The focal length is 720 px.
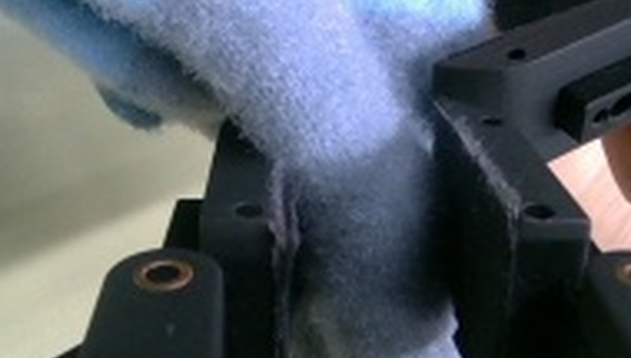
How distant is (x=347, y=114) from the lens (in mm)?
89

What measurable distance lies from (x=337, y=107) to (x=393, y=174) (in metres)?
0.01

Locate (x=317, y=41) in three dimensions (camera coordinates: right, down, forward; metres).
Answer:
(0.000, -0.017, 0.088)

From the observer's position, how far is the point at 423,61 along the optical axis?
102 mm

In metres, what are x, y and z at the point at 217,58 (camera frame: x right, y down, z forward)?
(-0.012, -0.014, 0.084)

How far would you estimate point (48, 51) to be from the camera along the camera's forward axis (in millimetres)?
188

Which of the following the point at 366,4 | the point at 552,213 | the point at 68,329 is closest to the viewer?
the point at 552,213

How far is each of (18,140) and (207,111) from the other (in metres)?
0.10

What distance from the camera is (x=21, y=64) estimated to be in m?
0.18

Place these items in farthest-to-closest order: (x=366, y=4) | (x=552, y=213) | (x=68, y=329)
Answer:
(x=68, y=329)
(x=366, y=4)
(x=552, y=213)

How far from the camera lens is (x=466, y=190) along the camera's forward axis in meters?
0.09

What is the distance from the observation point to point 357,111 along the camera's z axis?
9.0 centimetres

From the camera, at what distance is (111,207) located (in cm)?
19.5

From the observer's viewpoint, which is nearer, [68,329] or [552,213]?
[552,213]

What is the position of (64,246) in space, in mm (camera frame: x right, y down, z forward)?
(-64, 17, 184)

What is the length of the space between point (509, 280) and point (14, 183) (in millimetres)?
139

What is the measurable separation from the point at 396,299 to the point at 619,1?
67 millimetres

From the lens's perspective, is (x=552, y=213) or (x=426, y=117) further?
(x=426, y=117)

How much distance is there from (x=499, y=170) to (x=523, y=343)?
18 millimetres

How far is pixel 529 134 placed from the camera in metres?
0.12

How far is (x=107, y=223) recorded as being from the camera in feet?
0.63

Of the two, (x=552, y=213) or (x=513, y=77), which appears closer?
(x=552, y=213)
